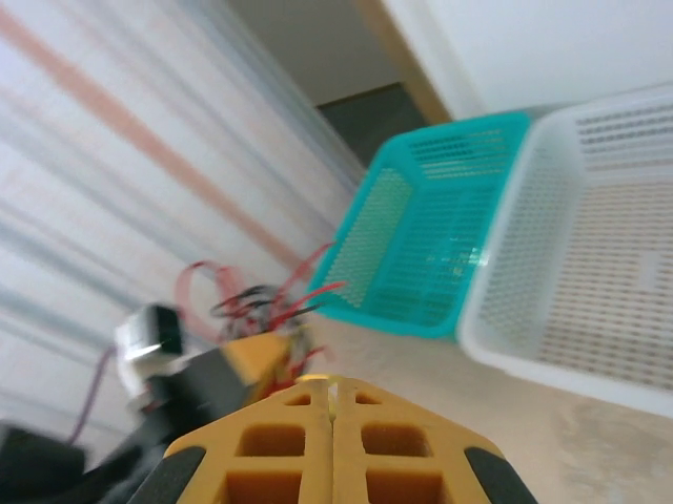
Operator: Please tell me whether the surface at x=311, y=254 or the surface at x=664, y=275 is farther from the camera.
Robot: Looks like the surface at x=311, y=254.
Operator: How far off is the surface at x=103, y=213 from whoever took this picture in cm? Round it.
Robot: Around 63 centimeters.
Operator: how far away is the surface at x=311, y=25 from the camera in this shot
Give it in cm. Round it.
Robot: Looks like 273 centimeters.
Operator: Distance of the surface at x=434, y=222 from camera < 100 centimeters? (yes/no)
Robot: Yes.
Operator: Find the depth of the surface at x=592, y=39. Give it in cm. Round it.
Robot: Approximately 53 centimeters.
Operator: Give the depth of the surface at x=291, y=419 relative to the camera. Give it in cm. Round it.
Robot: Looks like 7 centimeters.
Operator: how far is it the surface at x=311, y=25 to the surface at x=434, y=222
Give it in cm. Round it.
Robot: Somewhere around 251 centimeters.
